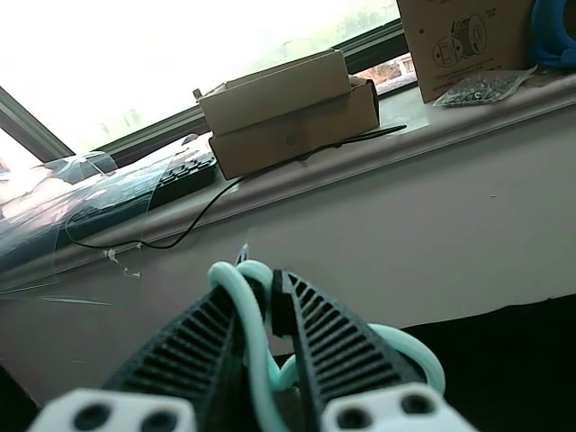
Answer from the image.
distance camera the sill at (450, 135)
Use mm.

402

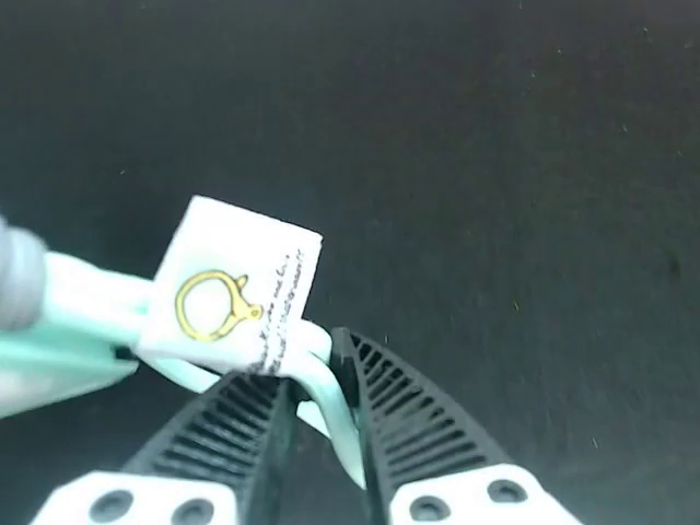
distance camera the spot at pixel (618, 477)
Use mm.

206

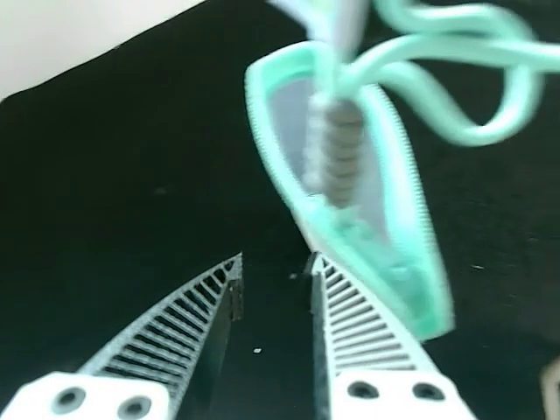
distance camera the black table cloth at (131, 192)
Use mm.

392

